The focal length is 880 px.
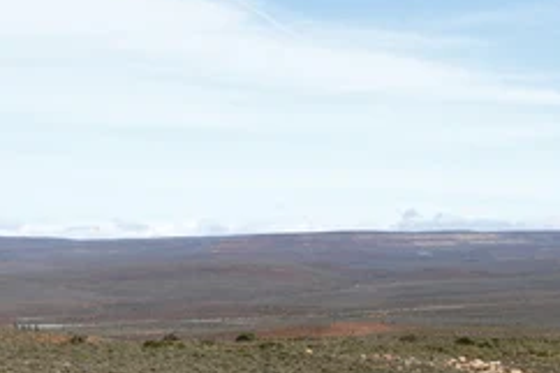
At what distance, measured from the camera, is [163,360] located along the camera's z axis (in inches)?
1504

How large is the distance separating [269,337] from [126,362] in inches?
880

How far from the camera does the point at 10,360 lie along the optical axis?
35.4m

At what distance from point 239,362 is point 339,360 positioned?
4.30m

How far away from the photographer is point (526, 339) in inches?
1918

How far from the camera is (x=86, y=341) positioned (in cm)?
4611

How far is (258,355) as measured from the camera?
135ft

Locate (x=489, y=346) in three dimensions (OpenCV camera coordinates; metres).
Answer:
(10.87, 8.37, 44.75)

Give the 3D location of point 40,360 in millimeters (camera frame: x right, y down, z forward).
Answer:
(-9078, 6788, 36061)

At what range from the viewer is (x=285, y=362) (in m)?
38.5

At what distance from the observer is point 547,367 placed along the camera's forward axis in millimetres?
38069

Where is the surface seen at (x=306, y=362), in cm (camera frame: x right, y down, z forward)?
(120, 770, 3860)

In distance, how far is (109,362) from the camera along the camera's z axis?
3683cm

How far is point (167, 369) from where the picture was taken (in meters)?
34.6
